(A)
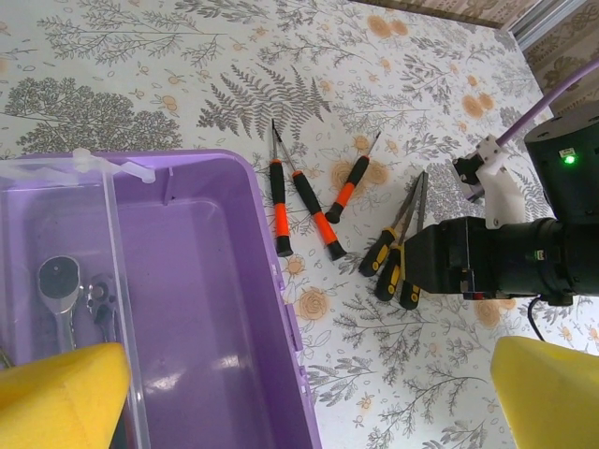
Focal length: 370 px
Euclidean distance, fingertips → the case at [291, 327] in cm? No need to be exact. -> around 15 centimeters
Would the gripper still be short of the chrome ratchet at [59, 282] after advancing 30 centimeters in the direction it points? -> nope
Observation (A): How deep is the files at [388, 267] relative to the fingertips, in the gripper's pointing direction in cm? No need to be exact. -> around 24 centimeters
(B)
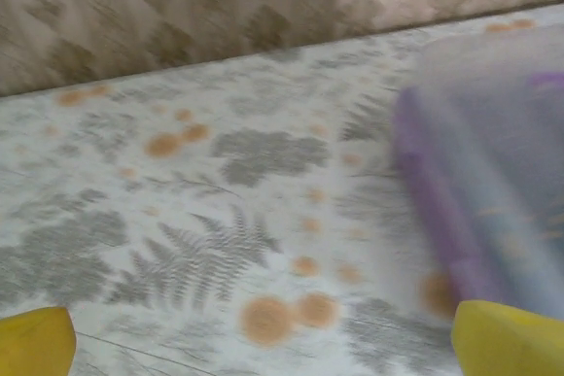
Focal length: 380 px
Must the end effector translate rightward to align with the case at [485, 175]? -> yep
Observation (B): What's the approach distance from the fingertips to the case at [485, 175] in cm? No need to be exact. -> around 17 centimeters
